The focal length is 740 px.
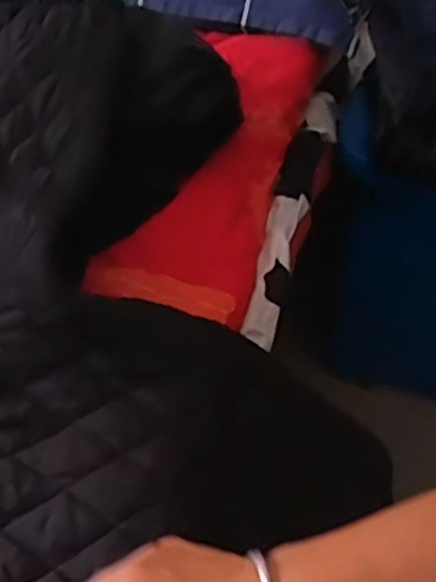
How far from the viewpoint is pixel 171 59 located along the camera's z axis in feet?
2.317

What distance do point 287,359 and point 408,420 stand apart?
20.5 cm

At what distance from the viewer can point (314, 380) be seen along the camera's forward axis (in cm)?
114.6

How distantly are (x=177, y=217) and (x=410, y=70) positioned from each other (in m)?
0.334

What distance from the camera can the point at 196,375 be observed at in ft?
1.830

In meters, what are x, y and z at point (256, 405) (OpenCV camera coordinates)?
(0.030, 0.087, 0.569)

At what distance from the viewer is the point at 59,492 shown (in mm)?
480

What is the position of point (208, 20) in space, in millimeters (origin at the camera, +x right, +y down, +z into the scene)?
(-12, -357, 979)

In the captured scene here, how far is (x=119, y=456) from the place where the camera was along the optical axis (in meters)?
0.499

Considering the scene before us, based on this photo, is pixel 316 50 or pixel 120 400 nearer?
pixel 120 400

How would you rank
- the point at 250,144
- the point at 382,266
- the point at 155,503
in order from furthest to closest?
the point at 382,266, the point at 250,144, the point at 155,503

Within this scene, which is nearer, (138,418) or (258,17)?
(138,418)

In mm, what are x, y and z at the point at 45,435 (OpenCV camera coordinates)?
(-115, 96, 503)

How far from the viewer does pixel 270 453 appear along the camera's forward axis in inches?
21.57

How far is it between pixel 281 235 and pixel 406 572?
0.424 m

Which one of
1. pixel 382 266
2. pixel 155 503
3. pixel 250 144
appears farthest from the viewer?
pixel 382 266

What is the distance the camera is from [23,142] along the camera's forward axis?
67.7 centimetres

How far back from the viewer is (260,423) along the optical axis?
56.1cm

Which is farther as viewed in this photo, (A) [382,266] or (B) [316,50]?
(A) [382,266]

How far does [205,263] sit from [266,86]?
0.287m

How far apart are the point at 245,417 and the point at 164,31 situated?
401 millimetres

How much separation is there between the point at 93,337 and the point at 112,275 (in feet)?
0.460

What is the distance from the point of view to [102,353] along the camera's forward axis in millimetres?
537
